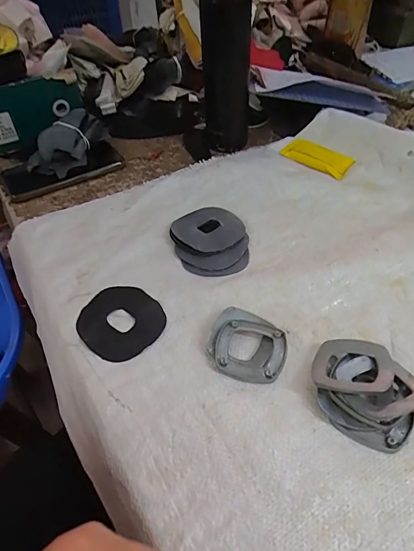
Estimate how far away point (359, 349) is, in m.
0.31
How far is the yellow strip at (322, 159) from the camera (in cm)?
55.1
